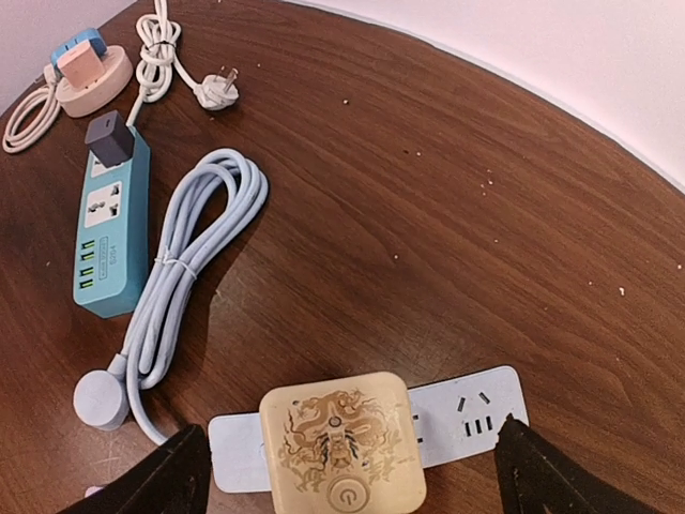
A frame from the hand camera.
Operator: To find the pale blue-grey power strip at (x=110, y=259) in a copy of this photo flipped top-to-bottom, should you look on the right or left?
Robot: left
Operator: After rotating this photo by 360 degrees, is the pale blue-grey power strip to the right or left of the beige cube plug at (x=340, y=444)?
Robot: left
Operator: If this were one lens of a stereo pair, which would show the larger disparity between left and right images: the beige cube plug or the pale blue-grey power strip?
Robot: the beige cube plug
